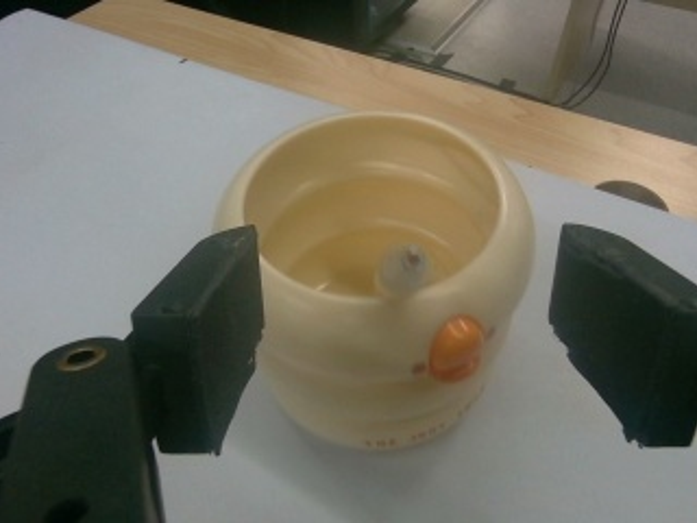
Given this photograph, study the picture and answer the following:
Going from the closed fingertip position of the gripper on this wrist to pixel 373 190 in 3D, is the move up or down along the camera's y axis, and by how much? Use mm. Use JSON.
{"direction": "up", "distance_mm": 35}

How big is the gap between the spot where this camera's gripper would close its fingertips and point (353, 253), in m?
0.102

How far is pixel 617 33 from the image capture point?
167.9 centimetres

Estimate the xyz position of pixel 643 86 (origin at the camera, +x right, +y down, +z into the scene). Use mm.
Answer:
(962, -572, 1482)

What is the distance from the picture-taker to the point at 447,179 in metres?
0.179

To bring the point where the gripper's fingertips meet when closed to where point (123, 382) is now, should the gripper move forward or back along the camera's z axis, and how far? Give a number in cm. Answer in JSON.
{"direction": "back", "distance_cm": 4.8}

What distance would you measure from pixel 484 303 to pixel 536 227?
157mm

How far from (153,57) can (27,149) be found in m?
0.125

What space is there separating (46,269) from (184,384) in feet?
0.786

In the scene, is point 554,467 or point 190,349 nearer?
point 190,349

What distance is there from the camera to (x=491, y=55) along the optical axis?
174.2 centimetres

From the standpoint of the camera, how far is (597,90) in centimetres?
148.1

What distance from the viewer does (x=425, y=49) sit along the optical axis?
5.913 ft

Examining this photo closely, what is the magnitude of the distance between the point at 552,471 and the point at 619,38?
1.949 m

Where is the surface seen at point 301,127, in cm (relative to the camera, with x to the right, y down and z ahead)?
(-1.6, -4.7, 16.7)

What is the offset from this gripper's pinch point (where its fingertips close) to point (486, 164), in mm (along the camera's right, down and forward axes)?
(31, -38, 41)

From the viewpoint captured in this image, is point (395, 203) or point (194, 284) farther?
point (395, 203)

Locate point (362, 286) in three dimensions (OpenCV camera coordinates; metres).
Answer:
(0.007, 0.011, 0.218)

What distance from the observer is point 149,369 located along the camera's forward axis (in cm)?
7.2

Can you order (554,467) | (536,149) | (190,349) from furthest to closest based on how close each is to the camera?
(536,149) → (554,467) → (190,349)

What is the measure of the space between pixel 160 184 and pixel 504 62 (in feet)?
5.619

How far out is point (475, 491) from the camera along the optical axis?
7.20 inches

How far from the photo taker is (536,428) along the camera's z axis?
19.6 centimetres

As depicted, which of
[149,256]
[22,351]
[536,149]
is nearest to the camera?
[22,351]

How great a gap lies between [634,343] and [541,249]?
0.187m

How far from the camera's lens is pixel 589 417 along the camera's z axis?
197 mm

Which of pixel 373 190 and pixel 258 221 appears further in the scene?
pixel 373 190
